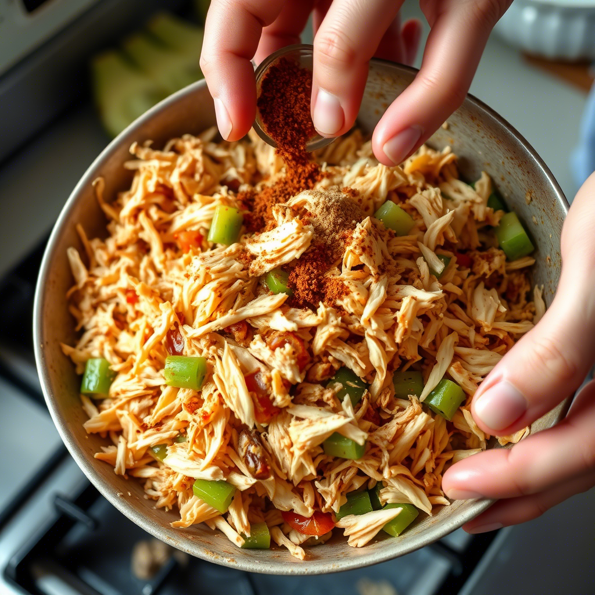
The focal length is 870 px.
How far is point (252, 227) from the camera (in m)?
0.447
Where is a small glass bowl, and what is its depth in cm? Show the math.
Pixel: (304, 63)
Edges: (283, 48), (306, 150)
Size in the image = √((306 − 283)² + (150 − 48)²) = 105 px
Actual size ≈ 5.4 cm
Depth = focal length × actual size / size in the image = 870 × 5.4 / 105 = 44.7 cm
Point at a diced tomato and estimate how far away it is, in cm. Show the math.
Pixel: (311, 523)
Edges: (283, 519), (333, 525)
Size in the image = √((333 − 283)² + (525 − 519)²) = 50 px
Actual size ≈ 2.4 cm
Depth = focal length × actual size / size in the image = 870 × 2.4 / 50 = 41.8 cm
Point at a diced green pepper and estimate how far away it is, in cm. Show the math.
Pixel: (513, 237)
Edges: (504, 214), (521, 257)
Size in the image = √((521 − 504)² + (257 − 214)²) = 46 px
Actual size ≈ 2.4 cm
Depth = focal length × actual size / size in the image = 870 × 2.4 / 46 = 45.4 cm
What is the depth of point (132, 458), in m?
0.429
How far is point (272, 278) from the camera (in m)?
0.423
